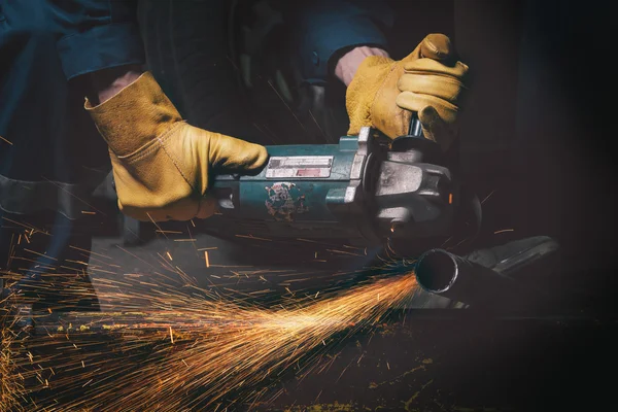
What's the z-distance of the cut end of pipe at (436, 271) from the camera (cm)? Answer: 136.8 centimeters
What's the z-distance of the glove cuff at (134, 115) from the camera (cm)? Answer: 156.8 centimeters
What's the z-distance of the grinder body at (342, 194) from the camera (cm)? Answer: 142.6 centimeters
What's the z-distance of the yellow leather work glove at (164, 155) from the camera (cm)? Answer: 158.7 centimeters
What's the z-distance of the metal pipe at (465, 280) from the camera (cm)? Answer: 133.4 centimeters
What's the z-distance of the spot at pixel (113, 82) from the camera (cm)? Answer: 160.3 centimeters
